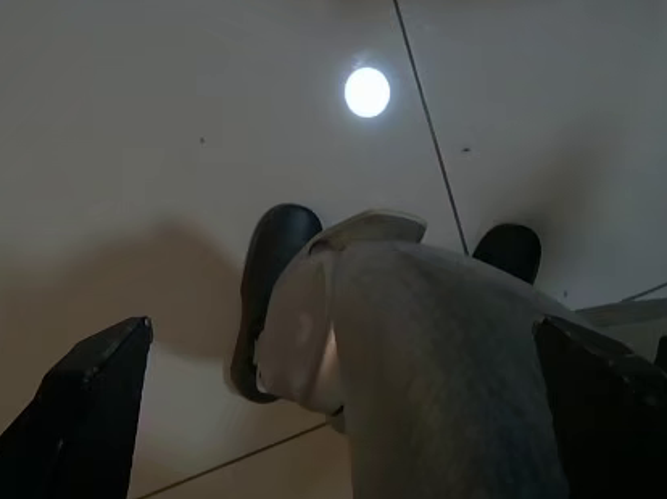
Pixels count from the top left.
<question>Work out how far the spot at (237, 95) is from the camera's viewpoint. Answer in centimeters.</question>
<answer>59</answer>
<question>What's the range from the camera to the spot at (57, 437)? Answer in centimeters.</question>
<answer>7</answer>
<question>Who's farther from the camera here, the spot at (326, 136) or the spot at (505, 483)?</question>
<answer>spot at (326, 136)</answer>
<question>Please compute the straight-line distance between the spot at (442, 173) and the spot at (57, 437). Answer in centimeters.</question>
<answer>58</answer>
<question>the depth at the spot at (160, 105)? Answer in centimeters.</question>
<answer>58</answer>
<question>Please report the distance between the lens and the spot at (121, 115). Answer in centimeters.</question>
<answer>57</answer>
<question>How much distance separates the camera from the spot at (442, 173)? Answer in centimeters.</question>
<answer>63</answer>
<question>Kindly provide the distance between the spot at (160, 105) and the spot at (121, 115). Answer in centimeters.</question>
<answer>3</answer>
